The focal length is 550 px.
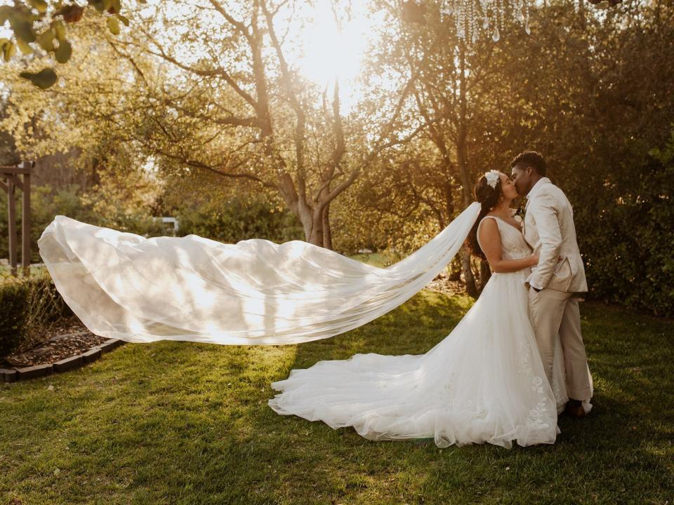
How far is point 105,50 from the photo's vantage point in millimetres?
11391

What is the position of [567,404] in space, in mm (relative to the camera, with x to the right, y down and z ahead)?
(2096, 1381, 4953)

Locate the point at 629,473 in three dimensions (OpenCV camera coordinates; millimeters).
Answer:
(2070, 1563, 3857)

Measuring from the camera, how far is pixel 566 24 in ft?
30.0

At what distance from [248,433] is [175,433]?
0.65m

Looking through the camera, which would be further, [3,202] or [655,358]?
[3,202]

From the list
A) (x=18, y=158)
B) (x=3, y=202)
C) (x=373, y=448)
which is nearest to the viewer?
(x=373, y=448)

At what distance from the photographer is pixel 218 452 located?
446 cm

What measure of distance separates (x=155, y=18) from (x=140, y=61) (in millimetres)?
974

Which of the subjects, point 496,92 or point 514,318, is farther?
point 496,92

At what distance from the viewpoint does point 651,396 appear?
5.41 m

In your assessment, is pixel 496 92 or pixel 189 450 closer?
pixel 189 450

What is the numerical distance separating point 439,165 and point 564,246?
292 inches

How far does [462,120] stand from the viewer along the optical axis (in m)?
10.1

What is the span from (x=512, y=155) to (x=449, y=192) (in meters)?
1.88

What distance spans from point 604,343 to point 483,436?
13.9ft

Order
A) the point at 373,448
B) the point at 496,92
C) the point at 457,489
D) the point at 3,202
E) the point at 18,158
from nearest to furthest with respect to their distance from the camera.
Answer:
1. the point at 457,489
2. the point at 373,448
3. the point at 496,92
4. the point at 3,202
5. the point at 18,158

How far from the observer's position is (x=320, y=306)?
17.3ft

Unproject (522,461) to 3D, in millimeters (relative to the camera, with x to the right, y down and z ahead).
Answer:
(1388, 1567, 4074)

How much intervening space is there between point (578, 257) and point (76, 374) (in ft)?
18.8

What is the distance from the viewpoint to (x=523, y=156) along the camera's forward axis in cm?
505

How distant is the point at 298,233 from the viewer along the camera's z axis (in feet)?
66.4

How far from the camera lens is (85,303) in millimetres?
5199
